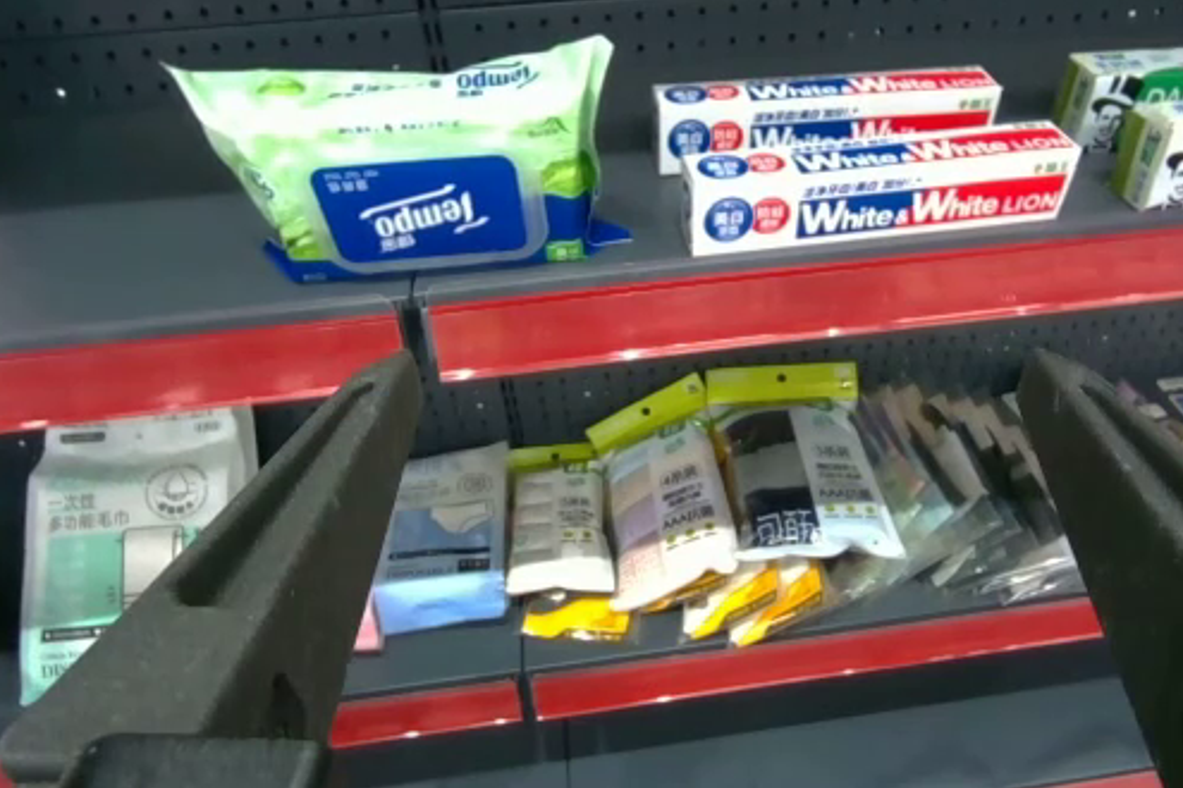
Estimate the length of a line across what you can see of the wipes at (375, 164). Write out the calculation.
Actual span ~ 16.7 cm
Edge pixels: (235, 174), (595, 149)
Apparent span = sqrt((595 - 235)**2 + (174 - 149)**2) = 361 px
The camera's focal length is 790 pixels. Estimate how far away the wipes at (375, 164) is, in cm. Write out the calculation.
Depth = focal length * actual span / apparent span = 790 * 16.7 / 361 = 36.5 cm
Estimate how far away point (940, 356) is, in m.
0.879
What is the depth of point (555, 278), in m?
0.403
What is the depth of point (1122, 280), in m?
0.442
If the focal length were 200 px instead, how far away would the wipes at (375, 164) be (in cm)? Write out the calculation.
Depth = focal length * actual span / apparent span = 200 * 16.7 / 361 = 9.3 cm
